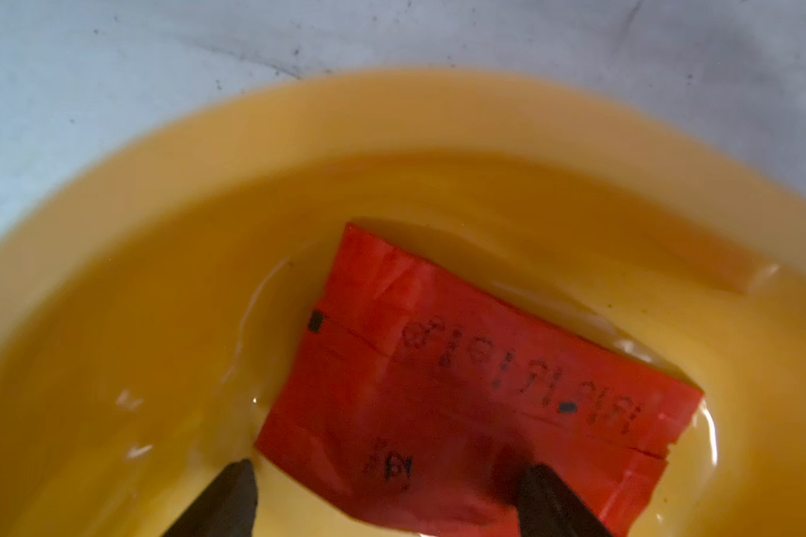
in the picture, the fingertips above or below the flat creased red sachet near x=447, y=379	below
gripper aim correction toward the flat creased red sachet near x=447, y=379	0.5 inches to the right; 1.1 inches up
